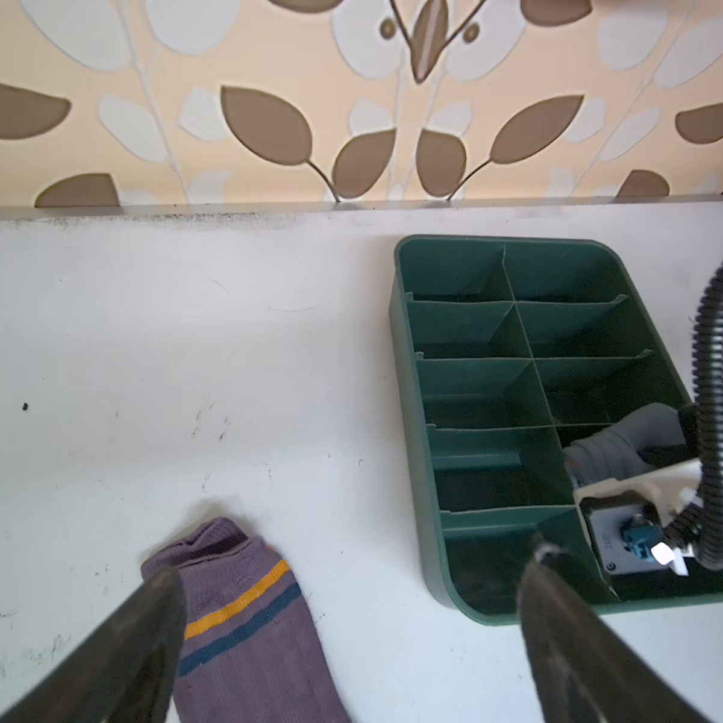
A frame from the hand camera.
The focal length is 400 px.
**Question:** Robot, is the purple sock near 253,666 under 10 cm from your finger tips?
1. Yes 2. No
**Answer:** 2. No

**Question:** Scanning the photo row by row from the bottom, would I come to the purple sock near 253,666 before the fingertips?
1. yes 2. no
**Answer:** 1. yes

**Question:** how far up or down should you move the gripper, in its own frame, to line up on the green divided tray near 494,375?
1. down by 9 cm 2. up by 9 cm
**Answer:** 1. down by 9 cm

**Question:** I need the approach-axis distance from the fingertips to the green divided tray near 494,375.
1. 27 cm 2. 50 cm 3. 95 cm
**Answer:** 1. 27 cm

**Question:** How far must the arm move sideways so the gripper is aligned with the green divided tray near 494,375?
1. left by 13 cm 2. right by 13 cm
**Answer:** 2. right by 13 cm

